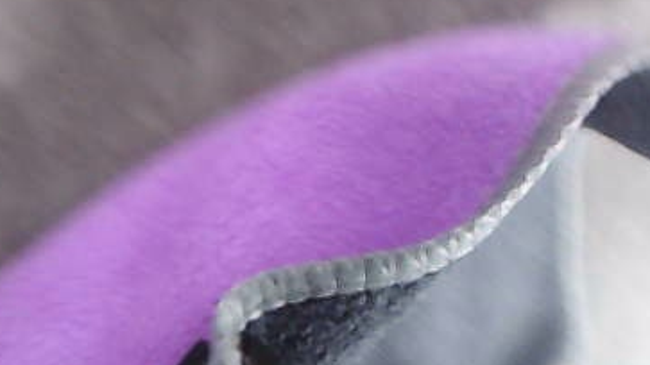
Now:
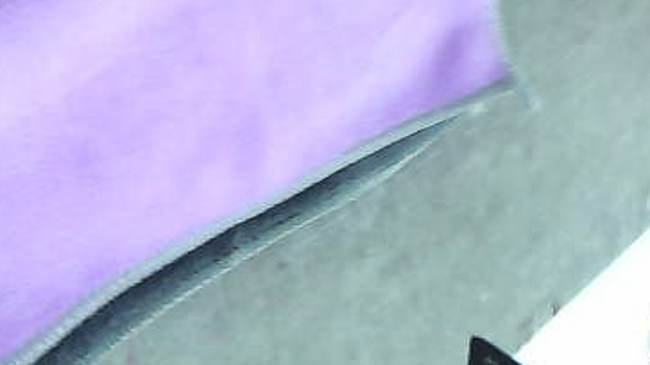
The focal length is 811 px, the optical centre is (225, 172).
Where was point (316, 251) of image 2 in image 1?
out of view
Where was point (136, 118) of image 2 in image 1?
out of view
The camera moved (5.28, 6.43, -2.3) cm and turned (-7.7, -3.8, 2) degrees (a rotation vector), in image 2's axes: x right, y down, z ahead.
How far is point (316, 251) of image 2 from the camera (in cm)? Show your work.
Same point in image 1: out of view, so can't triangulate
Depth ≈ 32.0 cm
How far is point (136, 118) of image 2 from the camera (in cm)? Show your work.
Same point in image 1: out of view, so can't triangulate
Depth ≈ 22.7 cm
